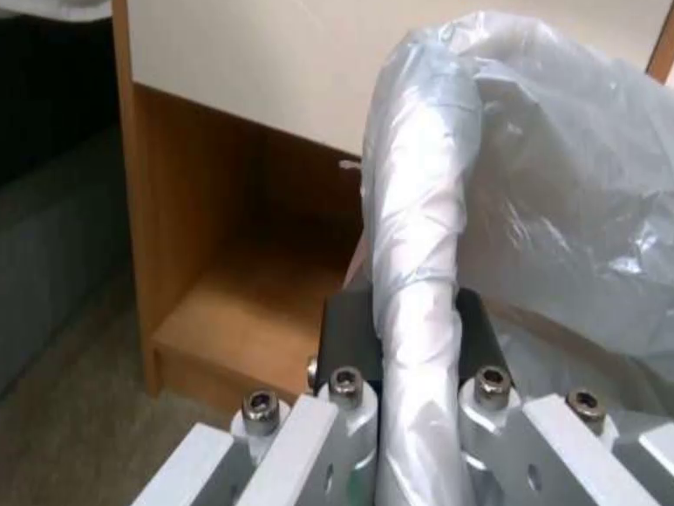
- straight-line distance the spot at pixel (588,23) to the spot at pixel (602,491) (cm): 25.8
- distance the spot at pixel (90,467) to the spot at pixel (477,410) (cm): 48.9
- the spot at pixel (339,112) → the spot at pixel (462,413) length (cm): 25.3
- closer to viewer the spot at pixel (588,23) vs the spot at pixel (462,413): spot at pixel (462,413)
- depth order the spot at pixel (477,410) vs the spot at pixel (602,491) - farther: spot at pixel (477,410)
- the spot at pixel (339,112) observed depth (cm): 32.1
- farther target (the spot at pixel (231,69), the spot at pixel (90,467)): spot at pixel (90,467)
